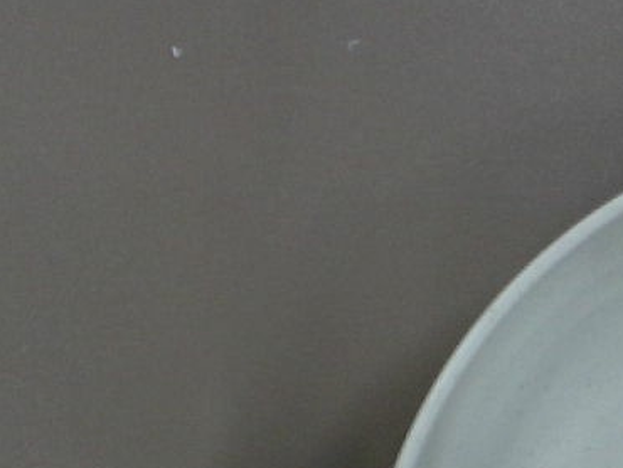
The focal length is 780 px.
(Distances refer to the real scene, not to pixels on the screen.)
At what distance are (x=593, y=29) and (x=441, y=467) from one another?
0.346 feet

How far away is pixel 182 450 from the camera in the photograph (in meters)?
0.16

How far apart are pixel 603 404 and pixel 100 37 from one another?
0.14 metres

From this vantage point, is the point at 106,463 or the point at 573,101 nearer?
the point at 106,463

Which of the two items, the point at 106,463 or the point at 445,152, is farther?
the point at 445,152

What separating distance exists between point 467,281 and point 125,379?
0.08m

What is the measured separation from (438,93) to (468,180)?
2.1 centimetres

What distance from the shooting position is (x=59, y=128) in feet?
0.55

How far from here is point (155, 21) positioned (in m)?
0.17

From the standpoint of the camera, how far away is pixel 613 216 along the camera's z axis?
0.17 metres

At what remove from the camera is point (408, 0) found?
0.18m

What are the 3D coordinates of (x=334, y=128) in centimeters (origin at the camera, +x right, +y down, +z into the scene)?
(0.5, -2.3, 17.4)

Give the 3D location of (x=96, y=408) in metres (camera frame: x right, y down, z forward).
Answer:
(-0.044, 0.036, 0.158)

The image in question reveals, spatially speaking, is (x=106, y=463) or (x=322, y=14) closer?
(x=106, y=463)

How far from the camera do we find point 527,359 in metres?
0.17

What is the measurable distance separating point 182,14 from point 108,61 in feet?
0.06

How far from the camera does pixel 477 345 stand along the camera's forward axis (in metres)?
0.17

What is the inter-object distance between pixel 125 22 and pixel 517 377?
0.11 m

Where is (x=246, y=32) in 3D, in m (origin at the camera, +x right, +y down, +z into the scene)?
(-0.014, -0.045, 0.175)

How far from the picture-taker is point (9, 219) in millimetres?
162

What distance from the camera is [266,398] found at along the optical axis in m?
0.16
